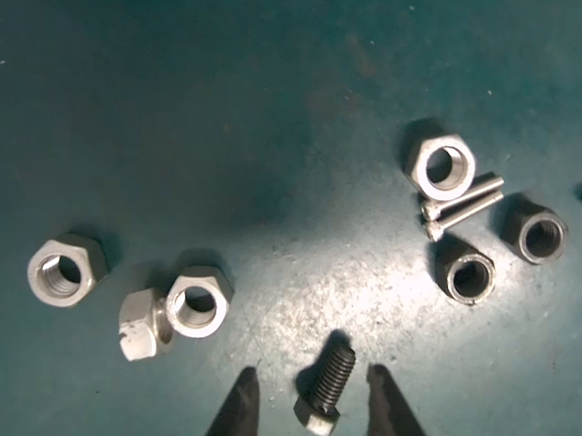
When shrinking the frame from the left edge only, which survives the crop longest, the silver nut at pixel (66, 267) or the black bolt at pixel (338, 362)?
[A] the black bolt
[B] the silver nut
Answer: A
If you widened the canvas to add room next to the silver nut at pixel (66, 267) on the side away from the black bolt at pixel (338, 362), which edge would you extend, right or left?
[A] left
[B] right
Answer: A
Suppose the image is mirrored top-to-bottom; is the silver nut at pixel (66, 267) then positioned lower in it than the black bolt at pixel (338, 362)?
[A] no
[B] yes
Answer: B
